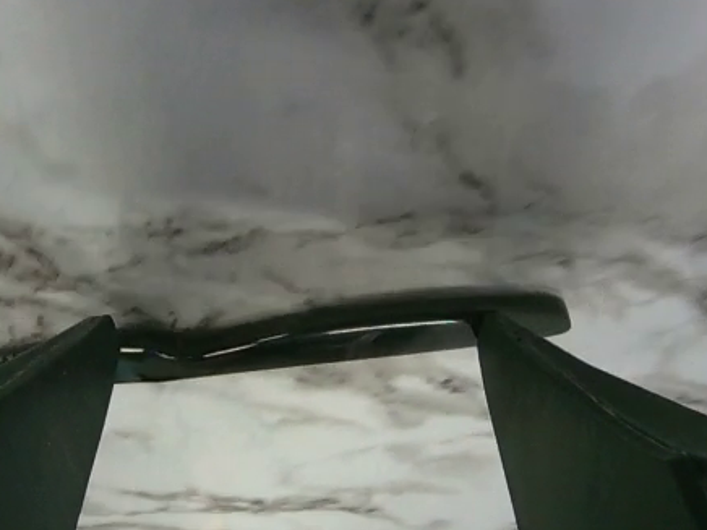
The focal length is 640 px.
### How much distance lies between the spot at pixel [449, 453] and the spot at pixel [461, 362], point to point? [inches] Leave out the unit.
2.3

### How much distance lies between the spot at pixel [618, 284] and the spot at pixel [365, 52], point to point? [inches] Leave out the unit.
3.5

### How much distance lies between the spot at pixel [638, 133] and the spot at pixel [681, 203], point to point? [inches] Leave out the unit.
0.9

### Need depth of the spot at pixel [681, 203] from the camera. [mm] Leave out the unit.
134

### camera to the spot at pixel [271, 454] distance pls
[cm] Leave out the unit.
21.8

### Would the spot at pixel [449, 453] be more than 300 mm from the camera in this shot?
No.

